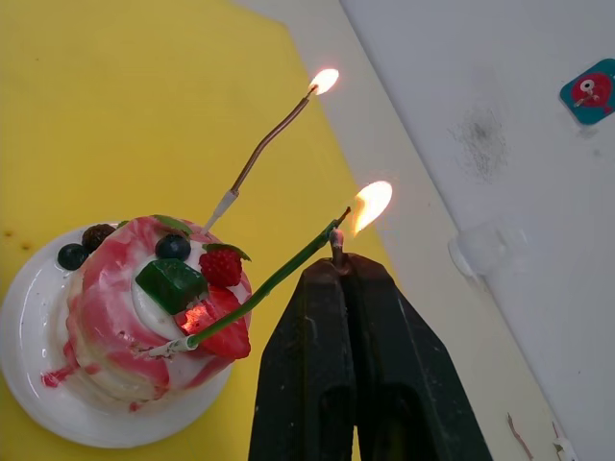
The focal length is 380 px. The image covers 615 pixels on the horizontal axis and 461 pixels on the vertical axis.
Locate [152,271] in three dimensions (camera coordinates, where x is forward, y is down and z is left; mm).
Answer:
(144, 17, 62)

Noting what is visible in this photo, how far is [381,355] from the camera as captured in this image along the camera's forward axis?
0.063 meters

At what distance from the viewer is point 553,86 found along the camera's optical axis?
0.584 meters

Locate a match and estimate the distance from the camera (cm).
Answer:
[337, 243], 10.3 cm

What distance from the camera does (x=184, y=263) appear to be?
0.498 ft

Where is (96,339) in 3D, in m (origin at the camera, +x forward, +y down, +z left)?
(0.141, 0.043, 0.082)

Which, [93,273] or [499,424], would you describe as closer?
[93,273]

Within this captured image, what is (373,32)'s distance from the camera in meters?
0.802

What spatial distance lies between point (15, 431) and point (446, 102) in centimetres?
73.1

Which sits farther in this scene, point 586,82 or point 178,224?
point 586,82

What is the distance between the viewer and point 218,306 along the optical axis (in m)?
0.157

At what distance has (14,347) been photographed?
162mm

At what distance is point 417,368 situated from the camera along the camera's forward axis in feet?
0.202

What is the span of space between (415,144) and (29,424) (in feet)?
2.295

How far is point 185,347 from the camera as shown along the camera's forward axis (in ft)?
0.435

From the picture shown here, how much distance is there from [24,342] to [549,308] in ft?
2.105

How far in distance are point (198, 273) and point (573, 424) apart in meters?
0.641

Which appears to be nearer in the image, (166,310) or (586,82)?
(166,310)
